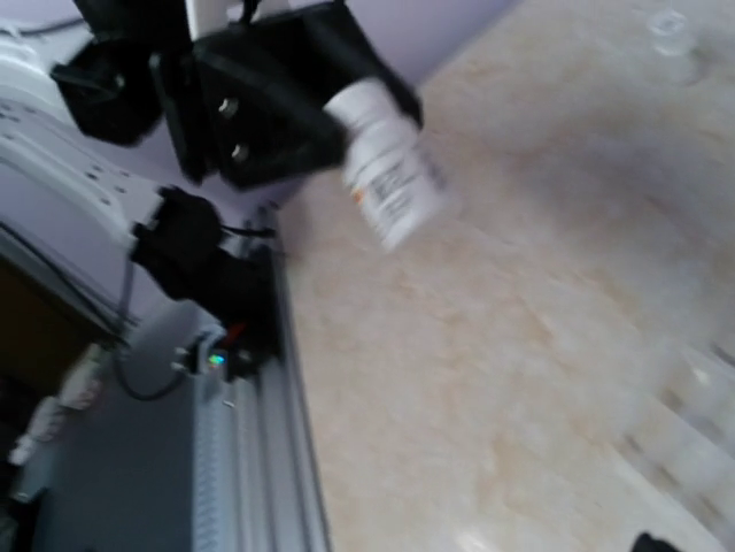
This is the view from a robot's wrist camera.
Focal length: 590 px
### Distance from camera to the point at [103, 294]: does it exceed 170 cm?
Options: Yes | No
No

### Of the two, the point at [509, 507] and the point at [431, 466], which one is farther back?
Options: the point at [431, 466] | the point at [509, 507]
the point at [431, 466]

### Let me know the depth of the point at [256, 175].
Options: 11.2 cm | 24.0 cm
24.0 cm

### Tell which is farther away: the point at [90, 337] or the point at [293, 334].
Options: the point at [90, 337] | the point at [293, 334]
the point at [90, 337]

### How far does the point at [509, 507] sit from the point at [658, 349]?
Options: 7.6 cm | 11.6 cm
11.6 cm

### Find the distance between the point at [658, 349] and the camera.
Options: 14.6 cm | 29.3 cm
29.3 cm

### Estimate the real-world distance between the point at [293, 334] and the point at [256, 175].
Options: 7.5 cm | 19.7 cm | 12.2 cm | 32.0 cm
32.0 cm

